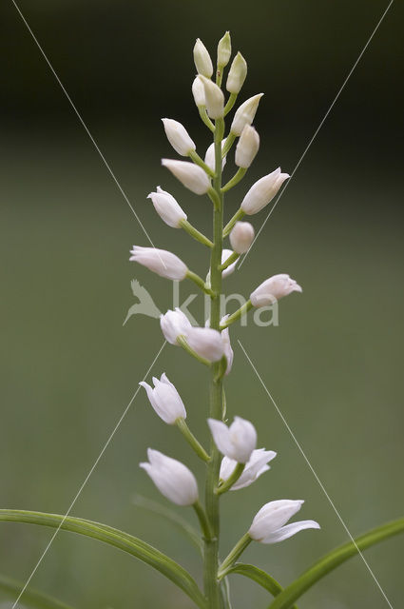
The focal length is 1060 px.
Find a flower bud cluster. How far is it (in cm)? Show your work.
Location: (221, 265)
Endpoints: (205, 531), (221, 40)
Apparent size = √((221 - 205)² + (531 - 40)²) = 491 px
True size ≈ 11.4 cm
Distance = focal length × true size / apparent size = 1060 × 11.4 / 491 = 24.6 cm
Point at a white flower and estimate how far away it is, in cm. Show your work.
Location: (278, 520)
Endpoints: (248, 531), (317, 522)
Apparent size = √((317 - 248)² + (531 - 522)²) = 70 px
True size ≈ 1.6 cm
Distance = focal length × true size / apparent size = 1060 × 1.6 / 70 = 24.2 cm
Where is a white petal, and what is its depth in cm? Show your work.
Location: (290, 531)
Endpoints: (260, 541), (317, 522)
Apparent size = √((317 - 260)² + (541 - 522)²) = 60 px
True size ≈ 1.4 cm
Distance = focal length × true size / apparent size = 1060 × 1.4 / 60 = 24.7 cm
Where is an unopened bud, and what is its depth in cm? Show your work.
Location: (274, 290)
Endpoints: (250, 300), (295, 281)
Apparent size = √((295 - 250)² + (300 - 281)²) = 49 px
True size ≈ 1.1 cm
Distance = focal length × true size / apparent size = 1060 × 1.1 / 49 = 23.8 cm
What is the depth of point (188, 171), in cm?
24.0
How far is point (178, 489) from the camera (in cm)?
23.0
